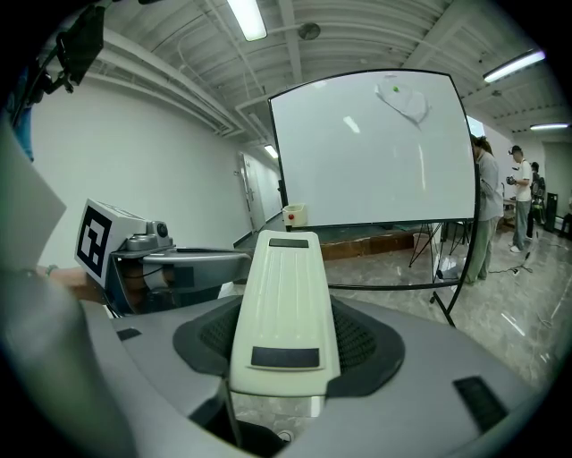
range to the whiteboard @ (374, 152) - 57cm
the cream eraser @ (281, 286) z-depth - 9cm
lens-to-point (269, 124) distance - 267cm
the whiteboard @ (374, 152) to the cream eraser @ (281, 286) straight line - 79cm
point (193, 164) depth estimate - 166cm
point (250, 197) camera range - 319cm
